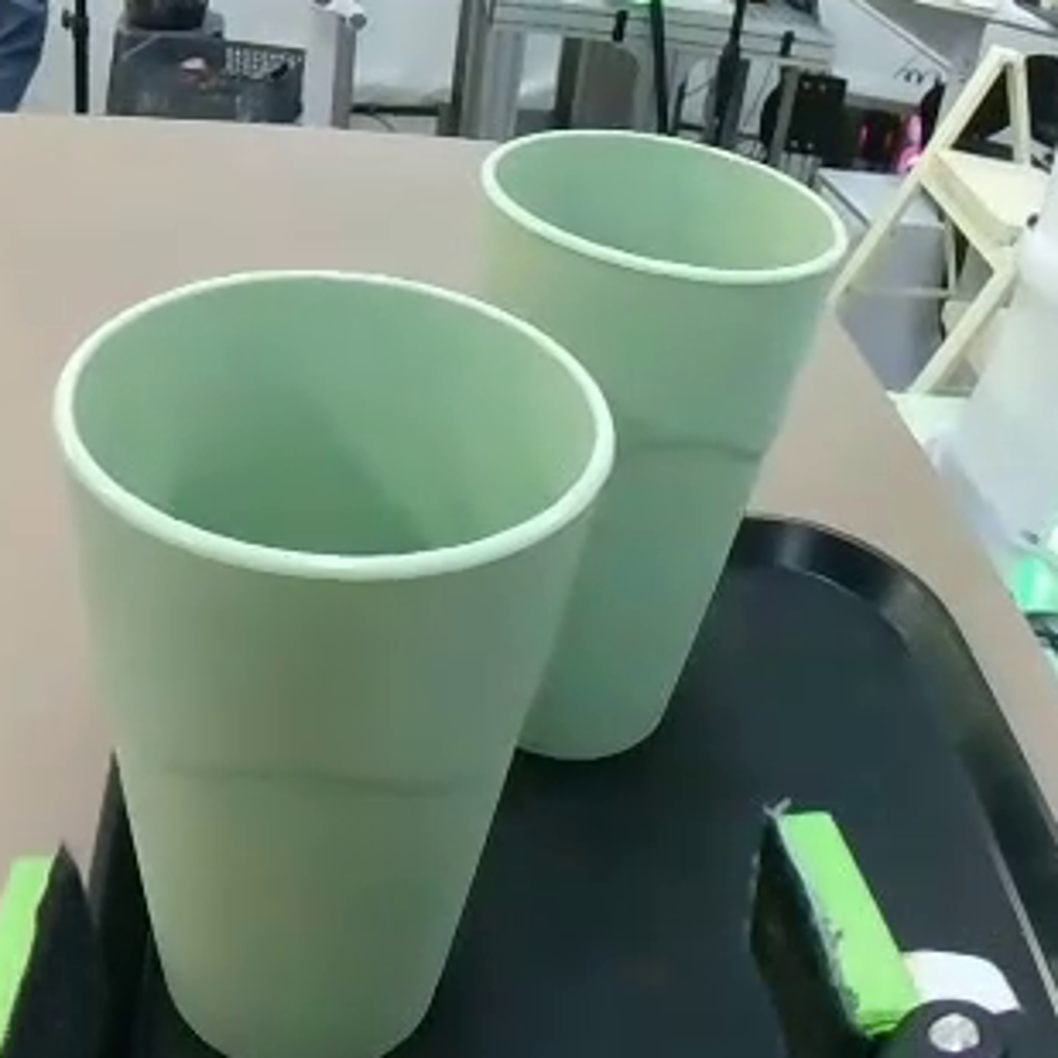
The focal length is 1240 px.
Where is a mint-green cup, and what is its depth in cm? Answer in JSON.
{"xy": [621, 265], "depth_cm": 24.7}
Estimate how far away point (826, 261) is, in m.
0.263
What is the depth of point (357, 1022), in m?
0.241
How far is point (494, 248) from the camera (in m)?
0.272
